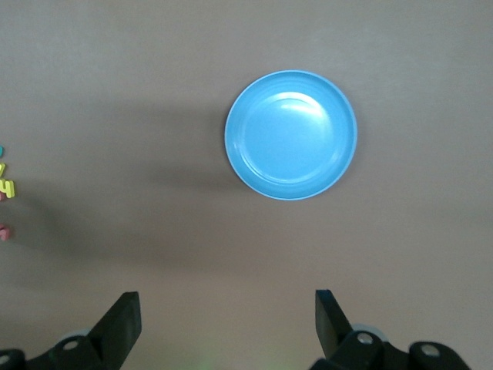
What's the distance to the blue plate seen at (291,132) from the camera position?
I'd estimate 0.466 m.
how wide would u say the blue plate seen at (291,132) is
roughly 0.196 m
